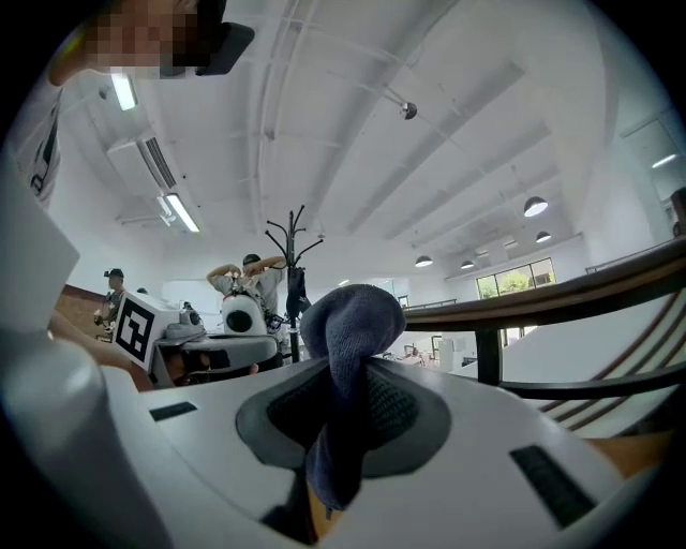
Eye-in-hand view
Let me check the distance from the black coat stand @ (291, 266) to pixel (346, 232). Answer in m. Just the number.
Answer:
5.55
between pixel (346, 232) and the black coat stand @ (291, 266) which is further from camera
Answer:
pixel (346, 232)
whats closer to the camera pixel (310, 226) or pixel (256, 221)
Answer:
pixel (256, 221)
